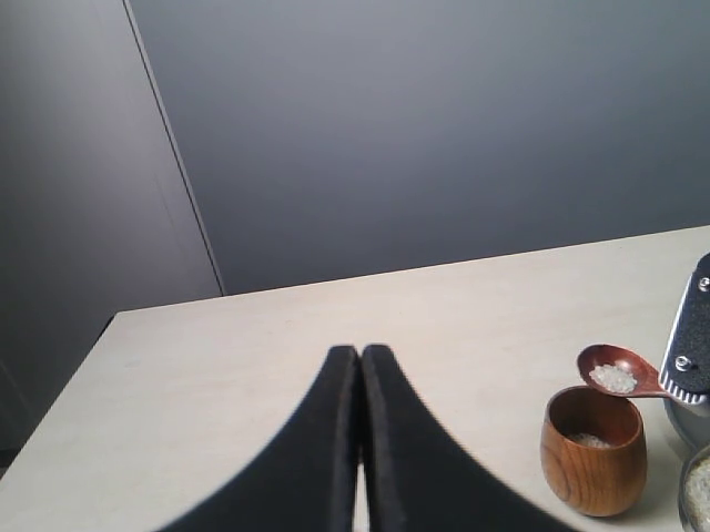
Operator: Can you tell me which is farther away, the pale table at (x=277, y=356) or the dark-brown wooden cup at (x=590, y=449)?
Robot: The pale table
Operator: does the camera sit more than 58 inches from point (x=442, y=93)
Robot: Nope
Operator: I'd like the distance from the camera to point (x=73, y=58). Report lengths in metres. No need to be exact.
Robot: 0.96 metres
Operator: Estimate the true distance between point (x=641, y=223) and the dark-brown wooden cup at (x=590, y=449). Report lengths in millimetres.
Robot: 811 millimetres
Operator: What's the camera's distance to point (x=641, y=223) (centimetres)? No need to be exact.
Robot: 107 centimetres
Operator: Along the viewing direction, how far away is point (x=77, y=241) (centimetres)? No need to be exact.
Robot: 113 centimetres
